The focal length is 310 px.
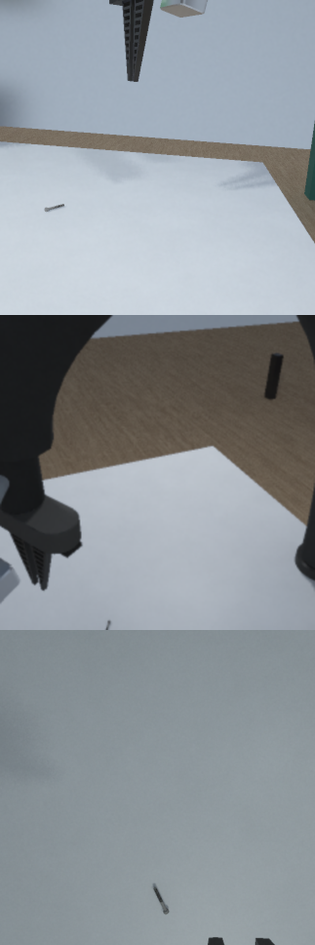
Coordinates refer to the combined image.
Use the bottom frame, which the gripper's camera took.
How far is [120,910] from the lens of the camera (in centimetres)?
27.0

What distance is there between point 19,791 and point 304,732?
0.746 feet

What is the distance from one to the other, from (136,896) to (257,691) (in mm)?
194

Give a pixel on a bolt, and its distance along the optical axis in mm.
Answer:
(161, 902), 265 mm

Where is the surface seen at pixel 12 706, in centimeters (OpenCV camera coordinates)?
(-10.9, -6.1, 22.9)

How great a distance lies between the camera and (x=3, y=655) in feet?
0.725

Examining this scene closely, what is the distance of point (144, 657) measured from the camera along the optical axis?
0.729 feet

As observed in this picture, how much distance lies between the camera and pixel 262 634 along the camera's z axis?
0.220 metres

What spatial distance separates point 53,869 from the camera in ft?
0.855

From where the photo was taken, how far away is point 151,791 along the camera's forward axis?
0.806 ft

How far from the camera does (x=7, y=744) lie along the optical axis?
0.236 metres

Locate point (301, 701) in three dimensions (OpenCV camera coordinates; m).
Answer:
(0.107, -0.064, 0.231)

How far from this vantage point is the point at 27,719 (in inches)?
9.12
